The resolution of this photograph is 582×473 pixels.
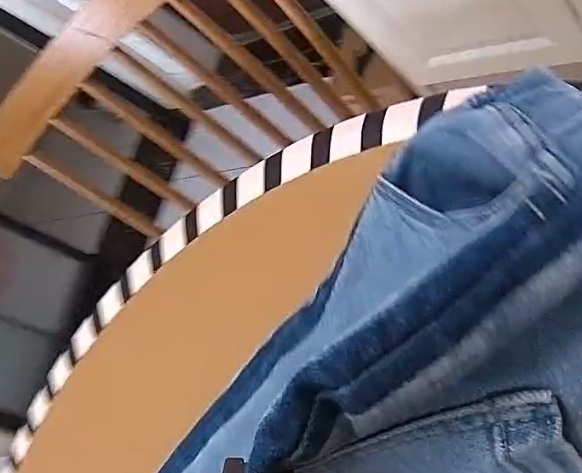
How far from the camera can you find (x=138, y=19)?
24.96 inches

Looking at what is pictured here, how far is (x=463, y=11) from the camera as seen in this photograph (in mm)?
1088

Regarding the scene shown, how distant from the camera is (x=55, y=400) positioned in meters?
0.548

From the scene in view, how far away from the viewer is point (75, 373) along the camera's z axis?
0.543 m

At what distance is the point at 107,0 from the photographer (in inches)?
24.39

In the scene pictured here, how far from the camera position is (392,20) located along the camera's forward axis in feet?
3.840

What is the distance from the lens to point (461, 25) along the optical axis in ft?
3.670

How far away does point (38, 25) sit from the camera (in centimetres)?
197.8

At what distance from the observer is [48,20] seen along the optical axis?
1.969 m
